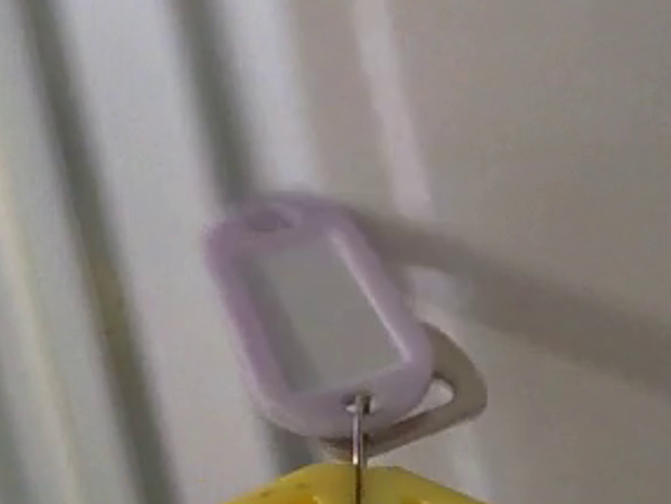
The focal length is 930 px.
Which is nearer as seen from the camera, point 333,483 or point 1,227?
point 333,483

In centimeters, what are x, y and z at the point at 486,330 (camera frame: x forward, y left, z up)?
(13.5, -2.2, -1.1)

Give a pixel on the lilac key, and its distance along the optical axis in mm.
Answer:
(316,319), 133 mm

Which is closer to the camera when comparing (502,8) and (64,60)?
(502,8)

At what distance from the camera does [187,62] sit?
142 millimetres

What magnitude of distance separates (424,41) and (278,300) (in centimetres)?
4.3

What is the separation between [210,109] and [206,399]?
0.048 metres

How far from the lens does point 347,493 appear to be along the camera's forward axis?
3.35 inches

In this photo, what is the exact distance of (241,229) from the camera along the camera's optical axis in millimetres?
142

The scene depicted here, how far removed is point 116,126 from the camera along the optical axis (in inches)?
5.90

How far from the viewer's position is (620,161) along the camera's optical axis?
0.403 ft

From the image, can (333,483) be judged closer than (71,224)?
Yes

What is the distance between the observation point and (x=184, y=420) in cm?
15.7

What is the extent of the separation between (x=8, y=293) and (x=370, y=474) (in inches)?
3.85

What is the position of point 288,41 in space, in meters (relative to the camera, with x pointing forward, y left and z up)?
(0.136, 0.007, 0.031)

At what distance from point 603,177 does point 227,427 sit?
0.240 ft

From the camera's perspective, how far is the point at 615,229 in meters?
0.125

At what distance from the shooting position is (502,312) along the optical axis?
13.4 cm
